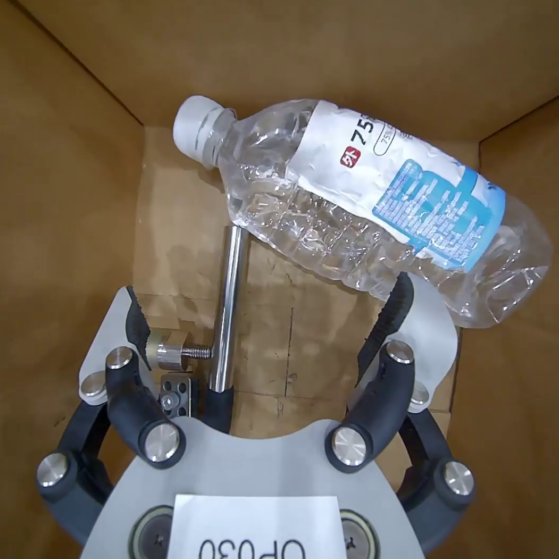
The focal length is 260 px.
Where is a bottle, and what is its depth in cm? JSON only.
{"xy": [281, 210], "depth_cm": 13.2}
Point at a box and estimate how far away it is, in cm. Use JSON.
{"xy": [20, 157], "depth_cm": 10.2}
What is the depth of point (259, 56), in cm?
10.8
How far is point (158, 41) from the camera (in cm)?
10.4
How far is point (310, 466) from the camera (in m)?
0.057
